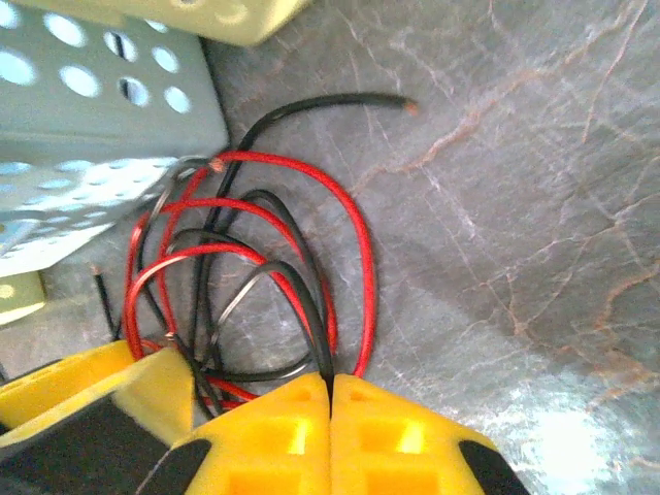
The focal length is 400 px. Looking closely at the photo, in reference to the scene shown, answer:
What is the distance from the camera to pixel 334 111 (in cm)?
12.8

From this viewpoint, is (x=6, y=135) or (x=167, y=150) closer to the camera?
(x=6, y=135)

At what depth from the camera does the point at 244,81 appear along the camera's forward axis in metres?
0.147

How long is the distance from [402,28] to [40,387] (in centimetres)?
20.6

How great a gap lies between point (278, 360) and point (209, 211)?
0.216 ft

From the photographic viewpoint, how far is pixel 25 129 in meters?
0.091

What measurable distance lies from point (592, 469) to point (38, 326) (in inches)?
13.37

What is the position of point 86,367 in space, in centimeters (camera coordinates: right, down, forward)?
(-11.9, 5.9, 19.1)

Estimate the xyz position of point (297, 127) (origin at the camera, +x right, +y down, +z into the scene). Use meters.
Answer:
(-0.012, -0.040, 0.137)

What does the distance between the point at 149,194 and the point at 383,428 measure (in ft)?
0.479

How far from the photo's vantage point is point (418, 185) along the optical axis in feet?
0.380

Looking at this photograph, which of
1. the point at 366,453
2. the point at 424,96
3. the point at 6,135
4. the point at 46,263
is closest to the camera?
the point at 366,453

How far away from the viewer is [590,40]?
0.089 metres

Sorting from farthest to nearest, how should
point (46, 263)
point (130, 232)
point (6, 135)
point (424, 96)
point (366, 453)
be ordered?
point (46, 263), point (130, 232), point (424, 96), point (6, 135), point (366, 453)

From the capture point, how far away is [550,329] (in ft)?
0.333

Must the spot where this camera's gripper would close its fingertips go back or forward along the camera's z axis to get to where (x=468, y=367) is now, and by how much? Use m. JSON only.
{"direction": "forward", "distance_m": 0.022}

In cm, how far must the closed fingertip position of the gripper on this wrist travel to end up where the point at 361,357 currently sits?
3.9

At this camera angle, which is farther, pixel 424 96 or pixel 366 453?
pixel 424 96

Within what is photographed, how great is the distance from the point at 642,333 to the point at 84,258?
263 mm

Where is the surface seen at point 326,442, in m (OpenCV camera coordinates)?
(-0.001, 0.031, 0.063)

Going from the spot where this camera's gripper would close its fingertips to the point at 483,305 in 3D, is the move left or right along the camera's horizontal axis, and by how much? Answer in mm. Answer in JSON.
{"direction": "right", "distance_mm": 40}

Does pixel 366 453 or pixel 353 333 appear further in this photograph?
pixel 353 333

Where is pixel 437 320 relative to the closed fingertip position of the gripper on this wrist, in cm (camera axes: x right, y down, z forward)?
(3.0, -1.3, 2.5)

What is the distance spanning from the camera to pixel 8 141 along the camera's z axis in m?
0.090

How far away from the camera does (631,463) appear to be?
96 mm

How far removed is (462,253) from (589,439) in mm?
56

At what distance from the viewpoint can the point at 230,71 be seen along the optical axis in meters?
0.150
